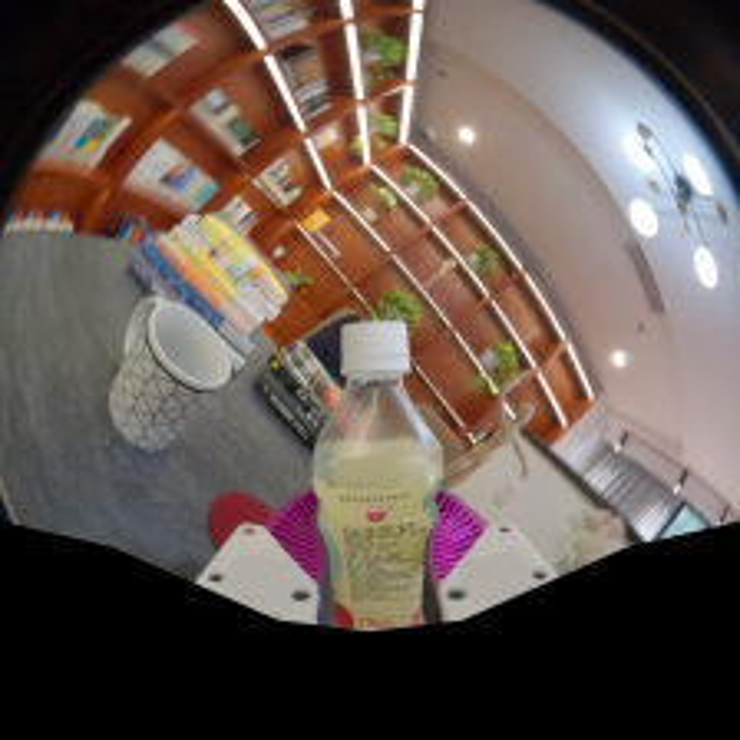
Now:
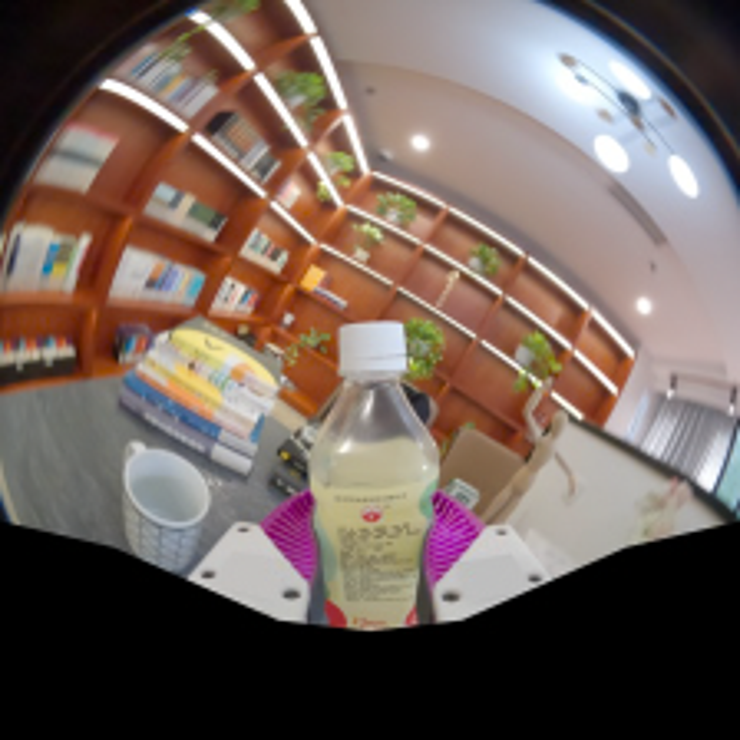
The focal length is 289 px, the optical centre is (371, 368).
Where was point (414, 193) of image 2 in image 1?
[441, 176]
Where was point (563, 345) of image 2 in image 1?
[529, 363]
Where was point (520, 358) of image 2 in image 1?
[485, 360]
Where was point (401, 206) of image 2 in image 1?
[424, 184]
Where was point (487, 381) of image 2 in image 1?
[447, 371]
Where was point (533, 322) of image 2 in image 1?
[509, 332]
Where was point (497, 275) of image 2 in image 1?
[490, 278]
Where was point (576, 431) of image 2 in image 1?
[523, 441]
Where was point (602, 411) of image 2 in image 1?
[550, 435]
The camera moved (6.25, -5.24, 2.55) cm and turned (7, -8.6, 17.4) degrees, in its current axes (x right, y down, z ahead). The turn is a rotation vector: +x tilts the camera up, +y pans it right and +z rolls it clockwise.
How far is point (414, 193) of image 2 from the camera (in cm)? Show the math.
Match in image 1: (441, 176)
Lens distortion: too large to triangulate
Depth by eye ≈ 229.5 cm
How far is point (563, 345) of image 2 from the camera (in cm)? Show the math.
Match in image 1: (529, 363)
Lens distortion: too large to triangulate
Depth by eye ≈ 222.5 cm
